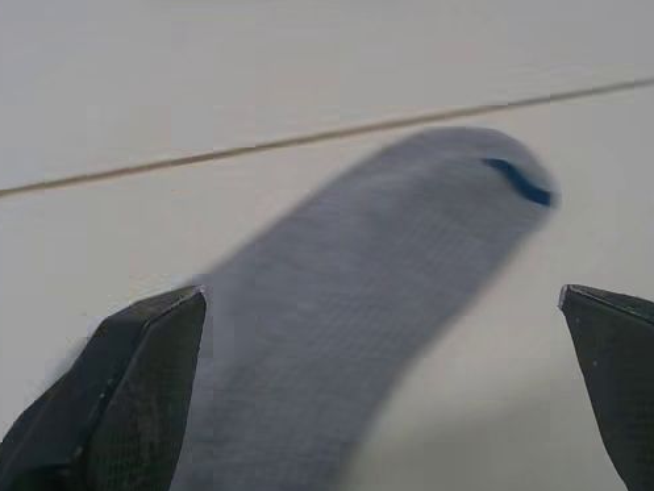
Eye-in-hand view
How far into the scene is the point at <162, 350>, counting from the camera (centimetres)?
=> Looks like 7.7 cm.
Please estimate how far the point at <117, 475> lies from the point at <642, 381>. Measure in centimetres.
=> Roughly 7.3 cm in a straight line.
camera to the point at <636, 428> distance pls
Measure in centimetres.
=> It's about 7.6 cm away.
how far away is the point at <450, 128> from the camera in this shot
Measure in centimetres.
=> It's 22.6 cm away.
